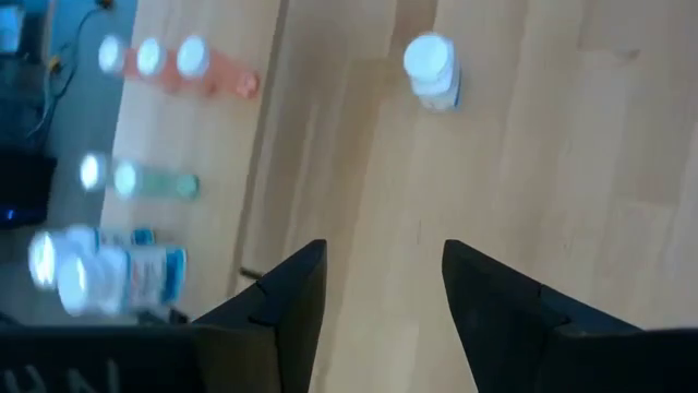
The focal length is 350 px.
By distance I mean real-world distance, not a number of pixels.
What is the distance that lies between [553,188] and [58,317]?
2.958 metres

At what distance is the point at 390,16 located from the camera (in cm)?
41.0

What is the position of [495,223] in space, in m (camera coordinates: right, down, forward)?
(0.142, 0.023, 0.348)

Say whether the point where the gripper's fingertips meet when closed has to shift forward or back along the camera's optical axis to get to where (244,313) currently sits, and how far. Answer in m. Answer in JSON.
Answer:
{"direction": "back", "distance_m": 0.046}

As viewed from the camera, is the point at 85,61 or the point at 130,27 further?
the point at 85,61

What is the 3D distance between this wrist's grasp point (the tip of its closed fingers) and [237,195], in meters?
0.223

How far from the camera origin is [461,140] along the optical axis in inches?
14.45

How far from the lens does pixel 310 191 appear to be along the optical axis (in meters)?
0.445

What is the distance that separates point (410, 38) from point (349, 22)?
8.6cm

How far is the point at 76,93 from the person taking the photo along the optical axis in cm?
235.5

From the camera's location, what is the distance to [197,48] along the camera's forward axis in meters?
0.245

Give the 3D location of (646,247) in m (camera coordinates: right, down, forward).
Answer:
(0.248, 0.040, 0.295)

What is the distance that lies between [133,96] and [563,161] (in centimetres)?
43.7

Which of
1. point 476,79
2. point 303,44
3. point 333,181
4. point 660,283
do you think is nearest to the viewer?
point 660,283

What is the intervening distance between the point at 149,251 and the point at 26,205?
9.532 feet

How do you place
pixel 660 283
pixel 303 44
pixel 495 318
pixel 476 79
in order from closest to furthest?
1. pixel 495 318
2. pixel 660 283
3. pixel 476 79
4. pixel 303 44

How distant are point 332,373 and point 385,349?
0.255 feet

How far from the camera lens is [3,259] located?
2614 mm

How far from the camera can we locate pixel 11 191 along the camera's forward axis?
2.293 meters

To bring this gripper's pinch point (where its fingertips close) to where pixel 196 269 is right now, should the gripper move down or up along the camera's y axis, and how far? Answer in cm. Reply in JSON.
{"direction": "down", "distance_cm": 4.4}

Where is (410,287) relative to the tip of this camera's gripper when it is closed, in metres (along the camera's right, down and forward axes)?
(0.053, 0.076, 0.273)

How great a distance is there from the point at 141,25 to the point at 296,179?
0.237 m

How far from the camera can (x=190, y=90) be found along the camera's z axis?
33.5 centimetres

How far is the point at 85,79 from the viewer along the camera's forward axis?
2.320 m

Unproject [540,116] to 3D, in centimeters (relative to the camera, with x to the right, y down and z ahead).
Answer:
(18.0, -8.0, 33.6)

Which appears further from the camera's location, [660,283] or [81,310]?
[660,283]

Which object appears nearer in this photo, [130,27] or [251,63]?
[251,63]
